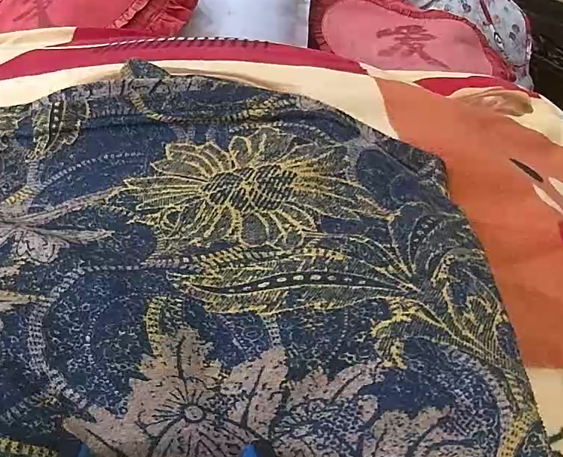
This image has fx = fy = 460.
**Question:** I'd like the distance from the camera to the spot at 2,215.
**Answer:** Around 18.7 centimetres.

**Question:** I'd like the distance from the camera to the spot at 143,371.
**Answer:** Around 12.7 centimetres.

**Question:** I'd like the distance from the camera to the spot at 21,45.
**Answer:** Around 43.9 centimetres.

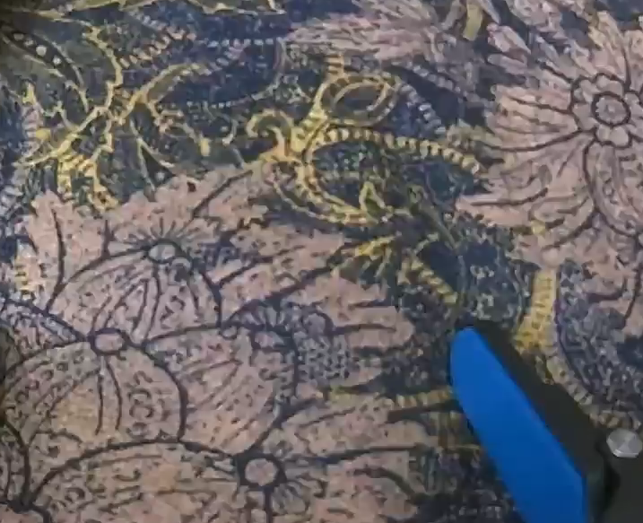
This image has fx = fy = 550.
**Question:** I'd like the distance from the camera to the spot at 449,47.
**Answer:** Around 15.6 centimetres.

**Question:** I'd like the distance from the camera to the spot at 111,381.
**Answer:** Around 10.1 centimetres.

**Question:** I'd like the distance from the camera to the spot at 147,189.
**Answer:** Around 12.0 centimetres.

